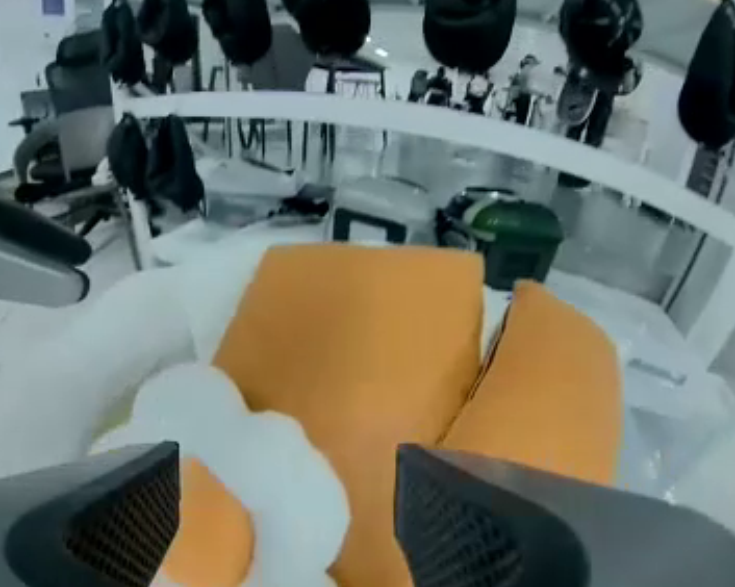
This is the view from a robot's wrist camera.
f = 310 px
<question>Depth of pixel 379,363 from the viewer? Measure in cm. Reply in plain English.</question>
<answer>The camera is 36.8cm from pixel 379,363.</answer>
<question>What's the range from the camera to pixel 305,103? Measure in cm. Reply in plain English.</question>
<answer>About 57.6cm.</answer>
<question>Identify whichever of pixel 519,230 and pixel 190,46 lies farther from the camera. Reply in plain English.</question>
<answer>That's pixel 519,230.</answer>
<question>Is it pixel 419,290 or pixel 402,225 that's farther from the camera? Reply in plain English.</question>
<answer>That's pixel 402,225.</answer>
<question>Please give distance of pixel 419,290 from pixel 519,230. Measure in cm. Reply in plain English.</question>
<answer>Roughly 54.8cm.</answer>
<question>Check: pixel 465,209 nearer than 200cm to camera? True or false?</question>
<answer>true</answer>
